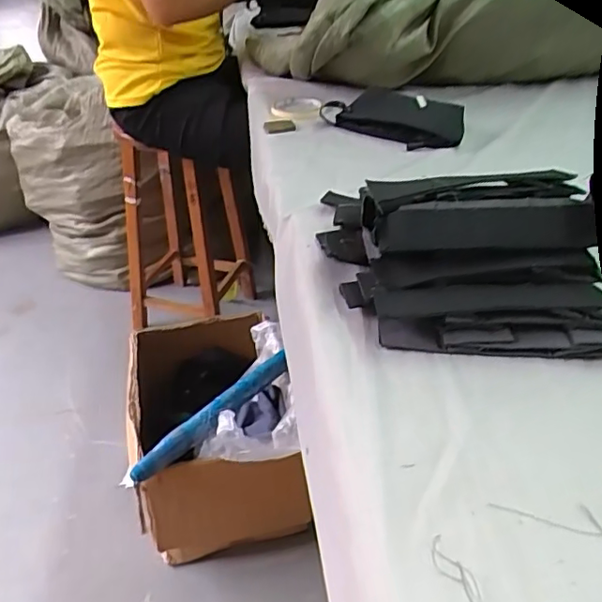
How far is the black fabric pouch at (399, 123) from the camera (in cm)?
85.8
